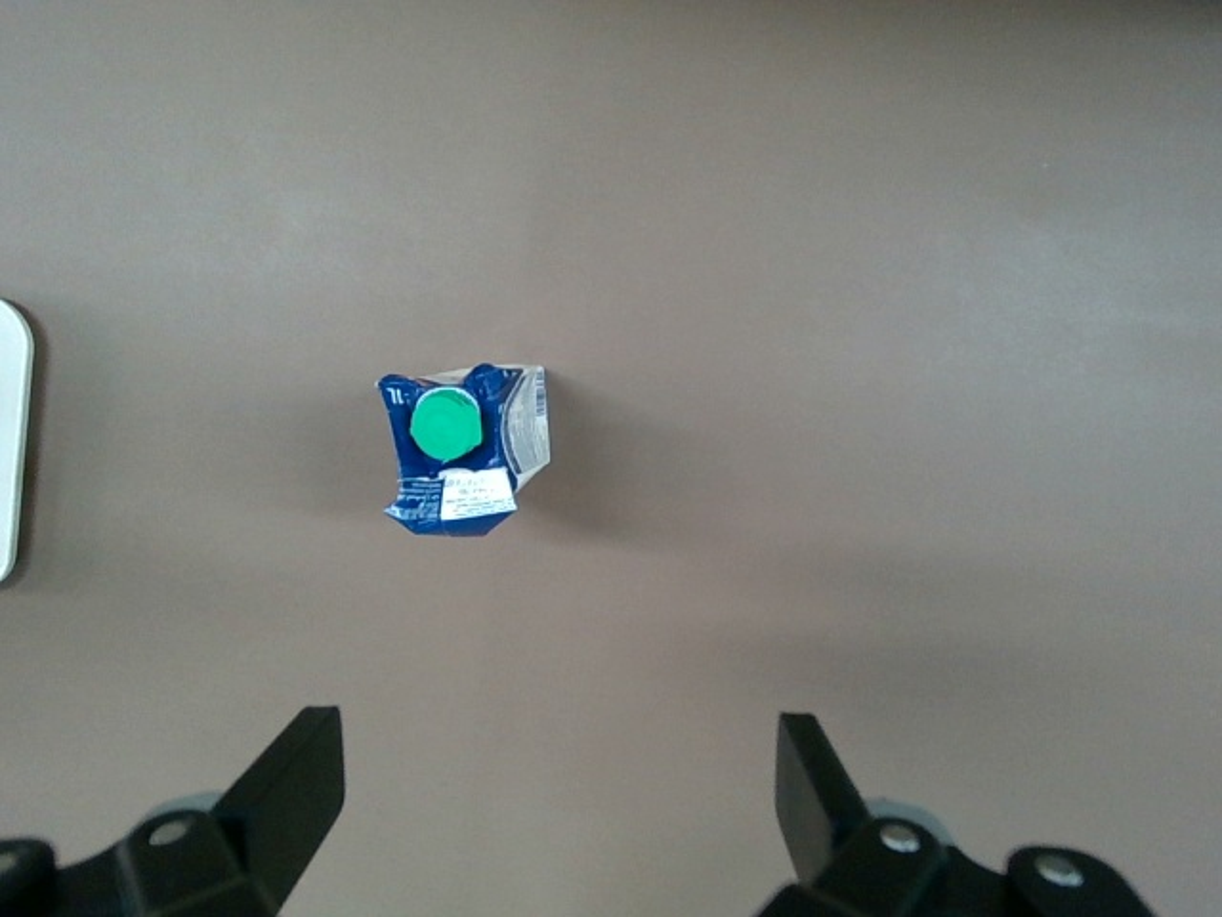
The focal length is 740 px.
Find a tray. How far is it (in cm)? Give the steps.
Position in the image: (12, 440)
Opposite edges: (17, 308), (17, 562)
Span in pixels = 562 - 308 = 254 px
Real span: about 18.9 cm
Depth = focal length * real span / span in pixels = 740 * 18.9 / 254 = 55.1 cm
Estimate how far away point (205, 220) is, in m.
0.518
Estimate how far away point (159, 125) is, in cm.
50.9
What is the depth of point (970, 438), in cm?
54.5
